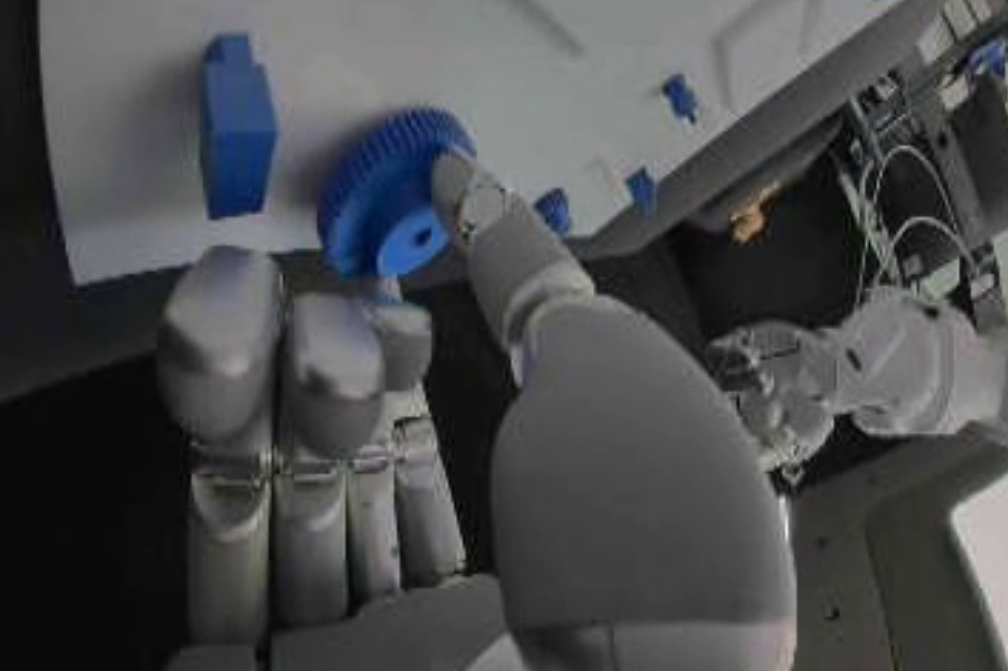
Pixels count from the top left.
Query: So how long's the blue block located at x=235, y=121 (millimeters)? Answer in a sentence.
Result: Tip to tip, the blue block located at x=235, y=121 measures about 31 millimeters.
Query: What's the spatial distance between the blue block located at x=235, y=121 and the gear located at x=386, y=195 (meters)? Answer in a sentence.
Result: The distance from the blue block located at x=235, y=121 to the gear located at x=386, y=195 is 0.074 meters.
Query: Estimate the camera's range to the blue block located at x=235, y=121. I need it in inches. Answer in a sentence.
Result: Along the camera's viewing axis, the blue block located at x=235, y=121 is 2.2 inches out.
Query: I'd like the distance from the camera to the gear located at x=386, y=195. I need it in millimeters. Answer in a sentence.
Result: The distance from the camera to the gear located at x=386, y=195 is 127 millimeters.
